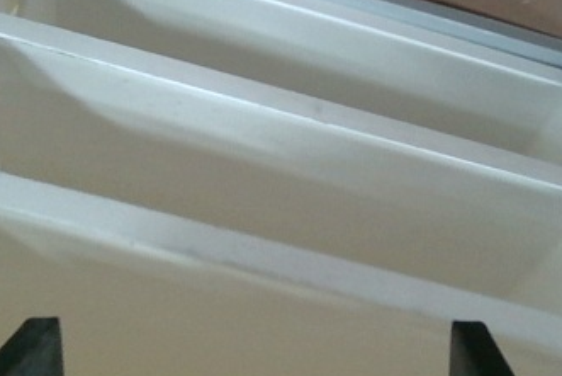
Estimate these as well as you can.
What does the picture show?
A close view of pale, open drawer-like compartments, with two dark gripper tips at the bottom edge.
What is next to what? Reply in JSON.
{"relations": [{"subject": "pale drawer-like compartment", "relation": "next to", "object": "another pale drawer-like compartment"}]}
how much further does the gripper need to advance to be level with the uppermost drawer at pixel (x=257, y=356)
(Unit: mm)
50 millimetres
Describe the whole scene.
Several whitish, drawer-like compartments with pale rims run diagonally across the view, and they look empty where their insides can be seen. A brownish surface shows in the top right corner. Two dark gripper tips poke in at the bottom left and bottom right.
